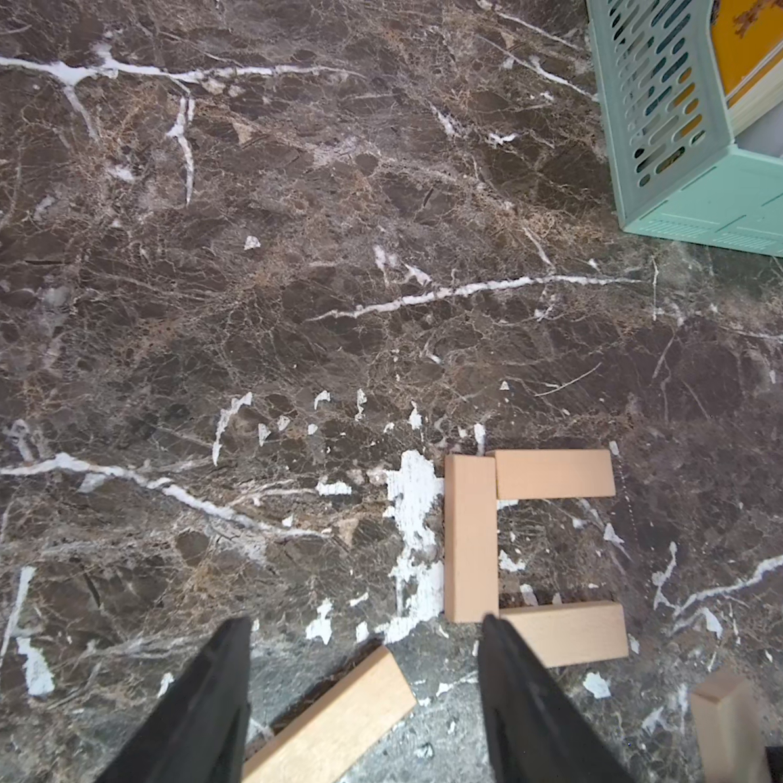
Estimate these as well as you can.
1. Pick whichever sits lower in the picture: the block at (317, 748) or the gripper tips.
the block at (317, 748)
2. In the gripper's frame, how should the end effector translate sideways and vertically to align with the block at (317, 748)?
left: 0.9 in and down: 6.2 in
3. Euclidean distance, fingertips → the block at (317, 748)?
~6.7 in
